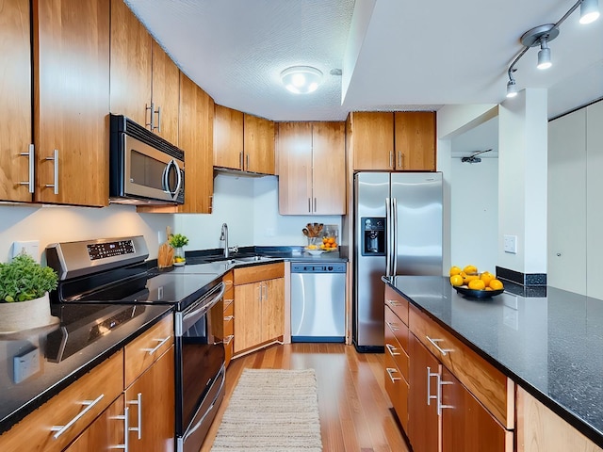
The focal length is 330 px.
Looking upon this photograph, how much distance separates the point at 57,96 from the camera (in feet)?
3.82

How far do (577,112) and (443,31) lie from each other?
2.42 m

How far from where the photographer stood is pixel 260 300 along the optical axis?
3.11 m

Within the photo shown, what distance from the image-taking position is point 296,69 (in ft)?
7.70

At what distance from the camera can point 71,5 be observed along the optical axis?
123cm

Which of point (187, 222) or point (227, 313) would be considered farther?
point (187, 222)

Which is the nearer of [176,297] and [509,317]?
[509,317]

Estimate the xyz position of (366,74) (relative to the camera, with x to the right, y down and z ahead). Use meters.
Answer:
(0.36, -0.82, 1.79)

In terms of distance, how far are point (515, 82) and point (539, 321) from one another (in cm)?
135

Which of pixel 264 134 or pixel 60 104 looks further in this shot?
pixel 264 134

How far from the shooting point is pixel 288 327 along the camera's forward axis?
3.38 m

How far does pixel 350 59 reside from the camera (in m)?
1.88

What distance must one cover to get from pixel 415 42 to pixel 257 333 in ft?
8.61

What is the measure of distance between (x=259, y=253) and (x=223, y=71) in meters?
2.09

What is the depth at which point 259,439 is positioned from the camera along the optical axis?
6.18ft

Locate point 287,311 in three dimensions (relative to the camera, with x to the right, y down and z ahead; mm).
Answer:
(-140, 874, 3375)

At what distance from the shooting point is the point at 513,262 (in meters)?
2.08

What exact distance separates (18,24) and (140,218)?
1.55 metres

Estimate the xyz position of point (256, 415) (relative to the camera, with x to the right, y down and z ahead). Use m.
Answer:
(-0.29, 1.22, 2.12)

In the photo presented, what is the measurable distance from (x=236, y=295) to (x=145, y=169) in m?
1.47

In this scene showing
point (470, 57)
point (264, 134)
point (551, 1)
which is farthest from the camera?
point (264, 134)

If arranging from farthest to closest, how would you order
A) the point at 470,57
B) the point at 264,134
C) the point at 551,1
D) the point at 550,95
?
1. the point at 264,134
2. the point at 550,95
3. the point at 470,57
4. the point at 551,1

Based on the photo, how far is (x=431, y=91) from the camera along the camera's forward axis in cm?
202
